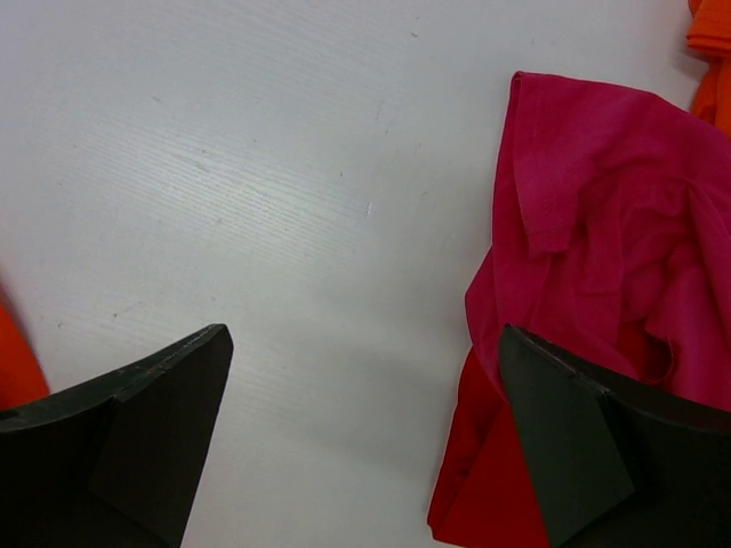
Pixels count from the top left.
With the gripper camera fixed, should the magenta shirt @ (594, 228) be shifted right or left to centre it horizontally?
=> Left
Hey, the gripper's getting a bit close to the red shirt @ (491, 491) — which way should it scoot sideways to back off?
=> Left
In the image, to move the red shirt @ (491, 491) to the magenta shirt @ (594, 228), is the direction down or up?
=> Up
